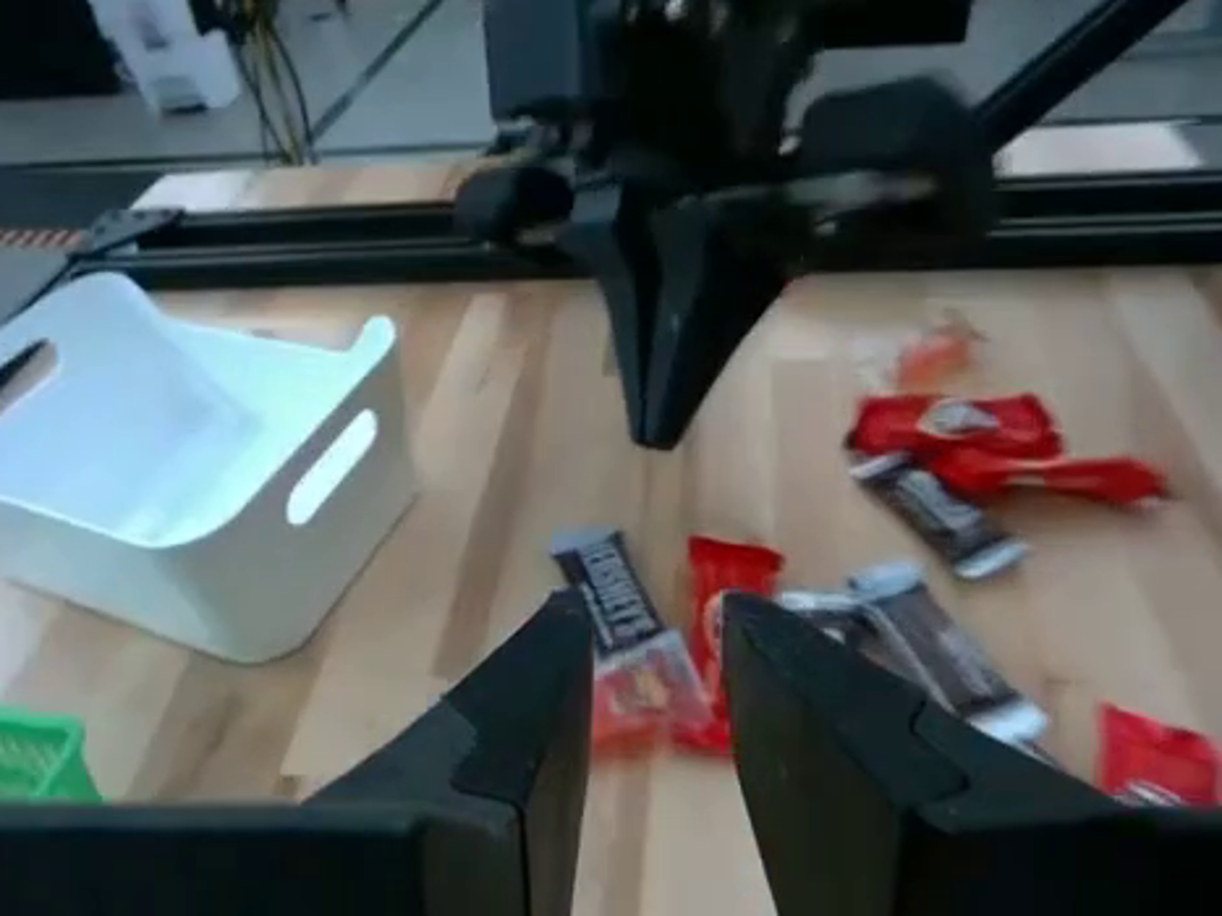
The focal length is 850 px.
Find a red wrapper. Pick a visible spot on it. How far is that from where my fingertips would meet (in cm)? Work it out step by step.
Where the fingertips would meet: at (659, 627), depth ≈ 11.0 cm
Red wrapper: at (1163, 762), depth ≈ 25.1 cm
Forward = object depth - fingertip depth = 25.1 - 11.0 = 14.1 cm
Right of the fingertips ≈ 16.4 cm
Down from the fingertips ≈ 6.6 cm
Total distance = sqrt(forward^2 + right^2 + down^2) = sqrt(14.1^2 + 16.4^2 + 6.6^2) = 22.6 cm
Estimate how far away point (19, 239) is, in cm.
266.2
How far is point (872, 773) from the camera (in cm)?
6.3
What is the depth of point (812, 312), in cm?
46.4
